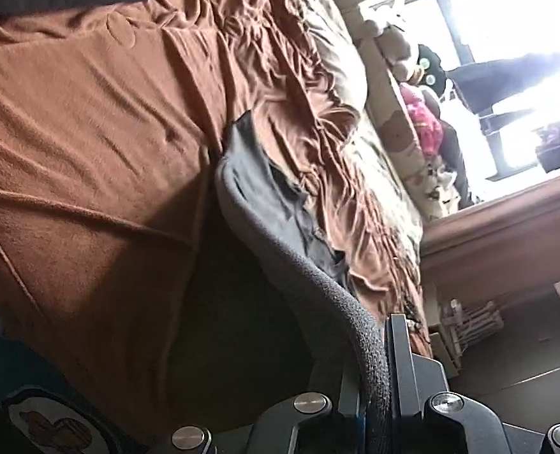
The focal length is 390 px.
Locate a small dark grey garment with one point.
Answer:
[270, 209]

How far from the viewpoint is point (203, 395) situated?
0.330 meters

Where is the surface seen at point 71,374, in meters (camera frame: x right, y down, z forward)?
(-0.175, 0.115, 0.271)

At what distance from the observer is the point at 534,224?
1.769 meters

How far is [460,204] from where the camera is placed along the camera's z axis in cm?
217.7

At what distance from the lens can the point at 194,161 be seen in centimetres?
49.2

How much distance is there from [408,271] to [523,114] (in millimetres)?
1515

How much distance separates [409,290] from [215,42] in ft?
3.080

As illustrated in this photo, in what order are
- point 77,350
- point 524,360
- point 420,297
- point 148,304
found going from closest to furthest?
point 77,350, point 148,304, point 420,297, point 524,360

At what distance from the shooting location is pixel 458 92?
2.029m

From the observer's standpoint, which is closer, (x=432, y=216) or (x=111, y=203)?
(x=111, y=203)

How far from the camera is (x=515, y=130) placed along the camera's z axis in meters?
2.254

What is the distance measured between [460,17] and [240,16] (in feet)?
6.404

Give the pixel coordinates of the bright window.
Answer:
(529, 44)

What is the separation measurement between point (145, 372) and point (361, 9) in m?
1.799

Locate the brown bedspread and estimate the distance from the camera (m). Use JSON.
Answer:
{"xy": [53, 139], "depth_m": 0.290}

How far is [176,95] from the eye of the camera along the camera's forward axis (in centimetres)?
49.4

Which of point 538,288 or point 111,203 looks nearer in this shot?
point 111,203

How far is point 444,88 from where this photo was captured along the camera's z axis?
2.166m

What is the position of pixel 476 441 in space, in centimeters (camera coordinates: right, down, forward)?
(3.4, 4.1, 5.9)
